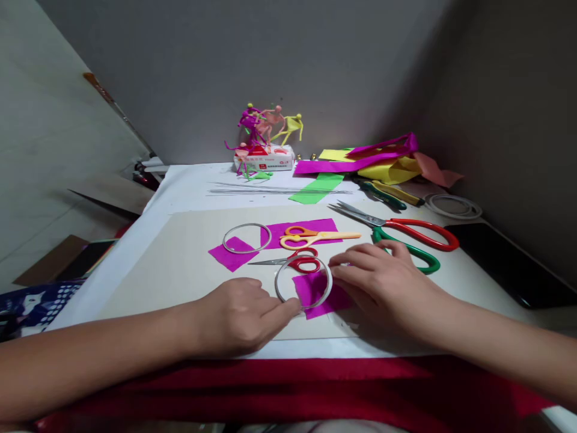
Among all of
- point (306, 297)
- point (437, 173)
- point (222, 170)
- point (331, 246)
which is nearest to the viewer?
point (306, 297)

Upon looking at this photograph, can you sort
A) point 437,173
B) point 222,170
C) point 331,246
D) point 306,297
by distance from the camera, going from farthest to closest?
1. point 222,170
2. point 437,173
3. point 331,246
4. point 306,297

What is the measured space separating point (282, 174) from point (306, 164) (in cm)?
7.5

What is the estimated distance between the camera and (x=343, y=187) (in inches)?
17.76

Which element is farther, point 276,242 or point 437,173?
point 437,173

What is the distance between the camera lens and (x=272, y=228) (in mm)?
341

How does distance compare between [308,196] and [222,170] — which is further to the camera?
[222,170]

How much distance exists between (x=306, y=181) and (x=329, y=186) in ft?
0.208

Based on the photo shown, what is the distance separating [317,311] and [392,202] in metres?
0.294

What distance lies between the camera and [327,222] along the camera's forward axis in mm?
343

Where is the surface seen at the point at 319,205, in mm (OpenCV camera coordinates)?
(64, -30, 392)

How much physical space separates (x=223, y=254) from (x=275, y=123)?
1.372 ft

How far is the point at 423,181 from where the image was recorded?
449 mm

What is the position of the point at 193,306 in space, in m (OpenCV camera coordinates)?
(-0.092, 0.116, 0.184)

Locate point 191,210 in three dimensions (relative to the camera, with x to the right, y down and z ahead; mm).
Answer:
(-213, -17, 416)

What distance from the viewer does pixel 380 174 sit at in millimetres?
434

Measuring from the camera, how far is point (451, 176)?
398 mm

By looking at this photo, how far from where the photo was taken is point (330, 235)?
31.4 cm

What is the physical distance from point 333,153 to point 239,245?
0.433 m

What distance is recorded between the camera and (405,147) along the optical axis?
0.383 m

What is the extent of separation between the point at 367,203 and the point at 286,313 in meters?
0.311

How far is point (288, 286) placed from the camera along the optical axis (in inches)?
9.98

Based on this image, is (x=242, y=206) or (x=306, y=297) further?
(x=242, y=206)
